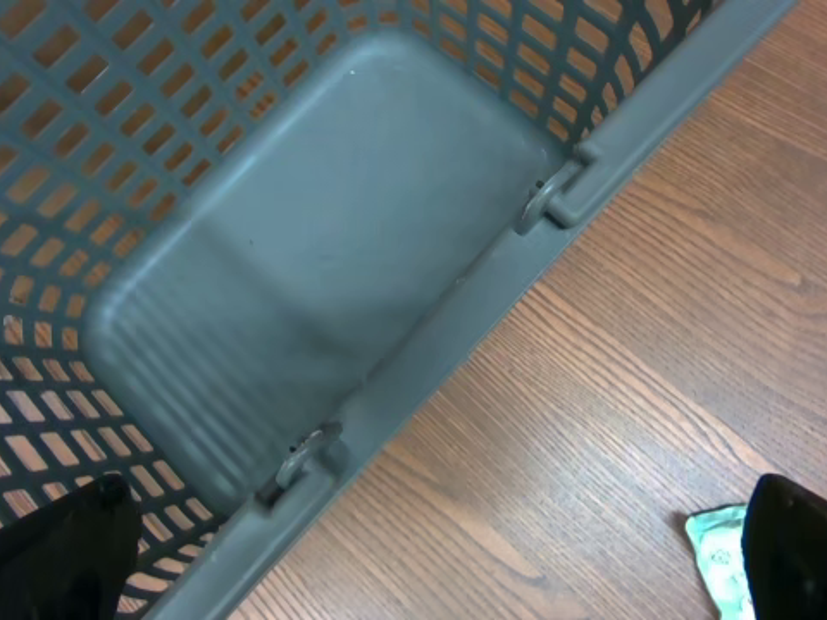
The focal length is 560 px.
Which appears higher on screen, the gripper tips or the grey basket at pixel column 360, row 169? The grey basket at pixel column 360, row 169 is higher in the photo.
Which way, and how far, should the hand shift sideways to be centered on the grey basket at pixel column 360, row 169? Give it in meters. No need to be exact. Something like 0.04 meters to the left.
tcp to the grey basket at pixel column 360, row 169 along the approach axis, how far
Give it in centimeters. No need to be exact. Still 38 centimeters.
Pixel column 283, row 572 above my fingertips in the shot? No.
